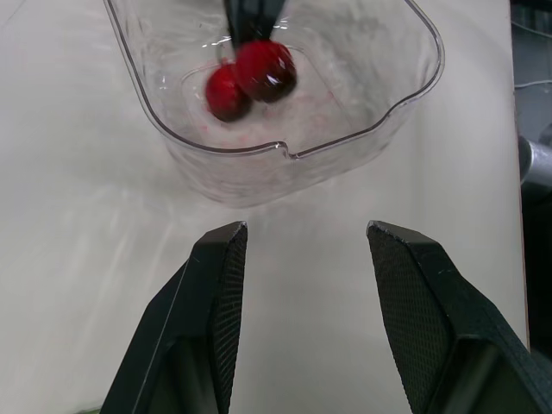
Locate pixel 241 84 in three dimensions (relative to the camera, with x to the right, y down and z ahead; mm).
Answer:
(-23, -74, 204)

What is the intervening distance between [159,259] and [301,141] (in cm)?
12.0

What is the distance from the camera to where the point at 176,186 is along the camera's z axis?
0.213 metres

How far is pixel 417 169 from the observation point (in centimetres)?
23.7

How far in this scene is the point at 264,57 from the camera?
18.7cm

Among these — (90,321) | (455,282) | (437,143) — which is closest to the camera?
(455,282)

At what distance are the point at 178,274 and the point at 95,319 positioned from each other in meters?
0.142

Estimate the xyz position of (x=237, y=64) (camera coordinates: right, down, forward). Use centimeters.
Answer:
(-2.4, -8.4, 19.9)

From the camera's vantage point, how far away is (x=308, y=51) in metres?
0.270

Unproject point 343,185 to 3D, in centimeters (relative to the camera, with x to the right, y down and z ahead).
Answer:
(4.3, -1.5, 22.7)

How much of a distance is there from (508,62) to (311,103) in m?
0.188

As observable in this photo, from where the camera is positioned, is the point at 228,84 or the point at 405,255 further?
the point at 228,84

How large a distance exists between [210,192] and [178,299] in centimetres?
15.5

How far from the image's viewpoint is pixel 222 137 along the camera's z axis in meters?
0.233

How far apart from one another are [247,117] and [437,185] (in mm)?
140

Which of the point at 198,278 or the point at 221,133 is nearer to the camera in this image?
the point at 198,278

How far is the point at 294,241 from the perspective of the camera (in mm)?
206

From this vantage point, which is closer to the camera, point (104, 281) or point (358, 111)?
point (104, 281)

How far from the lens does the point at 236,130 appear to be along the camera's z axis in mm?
237

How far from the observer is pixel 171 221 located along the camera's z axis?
0.206 meters

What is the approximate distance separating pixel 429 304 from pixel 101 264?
0.182 m

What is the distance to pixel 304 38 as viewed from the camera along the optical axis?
0.897 feet

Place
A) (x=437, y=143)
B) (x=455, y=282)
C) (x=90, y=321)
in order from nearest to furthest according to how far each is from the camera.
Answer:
(x=455, y=282), (x=90, y=321), (x=437, y=143)
